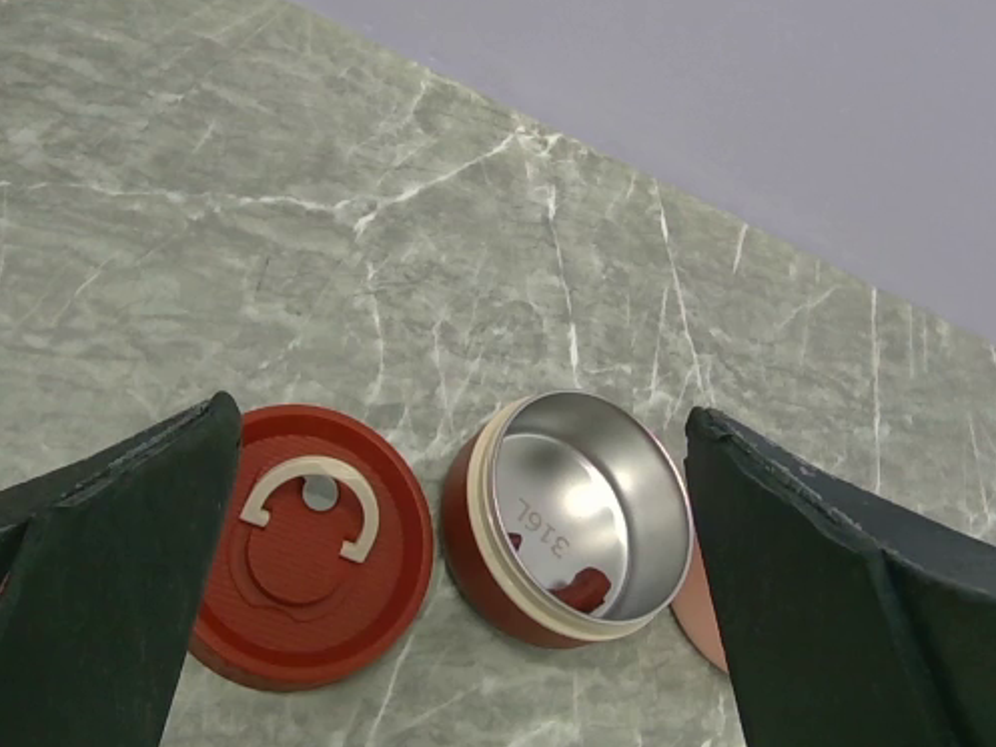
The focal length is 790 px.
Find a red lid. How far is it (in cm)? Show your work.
Position in the image: (309, 543)
Edge pixels: (292, 691), (355, 420)
Size in pixels = sqrt((355 - 292)**2 + (691 - 420)**2) = 278 px
True size ~ 11.4 cm
Distance from the camera = focal length * true size / size in pixels = 790 * 11.4 / 278 = 32.4 cm
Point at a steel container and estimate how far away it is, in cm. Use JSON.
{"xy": [570, 517], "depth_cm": 39.8}
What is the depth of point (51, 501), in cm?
9.4
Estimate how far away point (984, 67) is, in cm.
52.3
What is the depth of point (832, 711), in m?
0.085
